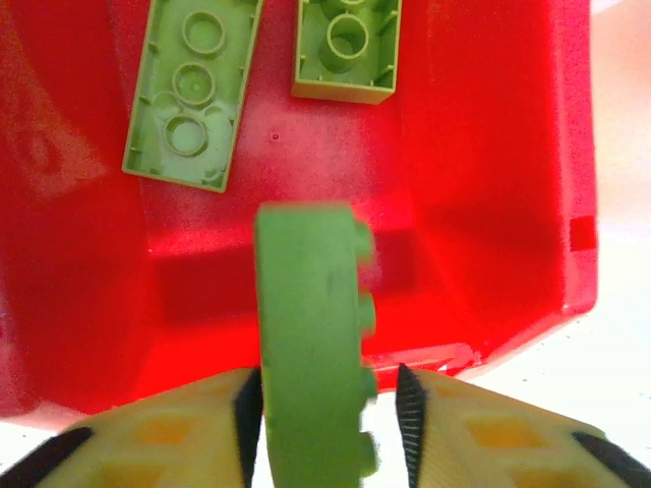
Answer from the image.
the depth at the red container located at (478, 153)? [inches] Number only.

4.2

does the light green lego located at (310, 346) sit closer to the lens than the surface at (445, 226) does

Yep.

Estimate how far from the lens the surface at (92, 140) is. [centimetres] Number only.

10.2

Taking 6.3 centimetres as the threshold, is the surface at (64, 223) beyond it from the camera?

Yep.

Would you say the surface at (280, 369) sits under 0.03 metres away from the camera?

Nope.

